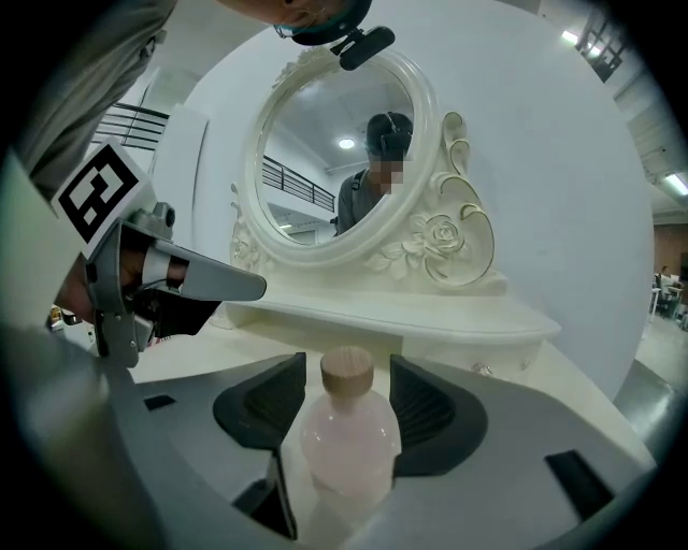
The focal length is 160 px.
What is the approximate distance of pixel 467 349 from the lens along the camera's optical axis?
0.127 metres

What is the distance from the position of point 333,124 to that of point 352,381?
4432 mm

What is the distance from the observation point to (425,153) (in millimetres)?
215

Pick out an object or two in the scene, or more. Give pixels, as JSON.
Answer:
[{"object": "small container", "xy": [347, 435]}]

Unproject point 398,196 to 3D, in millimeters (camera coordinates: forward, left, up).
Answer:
(242, -84, 128)

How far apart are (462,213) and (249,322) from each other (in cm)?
50.9

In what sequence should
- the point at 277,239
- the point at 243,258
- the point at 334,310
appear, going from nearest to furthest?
1. the point at 334,310
2. the point at 277,239
3. the point at 243,258

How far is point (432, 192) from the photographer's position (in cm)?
22.5

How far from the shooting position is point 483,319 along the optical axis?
0.477ft

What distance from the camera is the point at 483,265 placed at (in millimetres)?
208

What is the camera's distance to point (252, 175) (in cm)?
40.4

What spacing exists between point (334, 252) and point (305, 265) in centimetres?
7.3

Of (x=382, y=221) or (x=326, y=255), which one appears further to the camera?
(x=326, y=255)

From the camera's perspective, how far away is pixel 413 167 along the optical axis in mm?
227

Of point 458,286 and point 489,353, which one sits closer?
point 489,353

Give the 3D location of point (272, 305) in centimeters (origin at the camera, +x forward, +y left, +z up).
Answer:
(24.3, 11.8, -5.0)

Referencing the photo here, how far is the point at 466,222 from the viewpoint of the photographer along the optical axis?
0.213m

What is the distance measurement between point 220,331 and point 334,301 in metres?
0.311
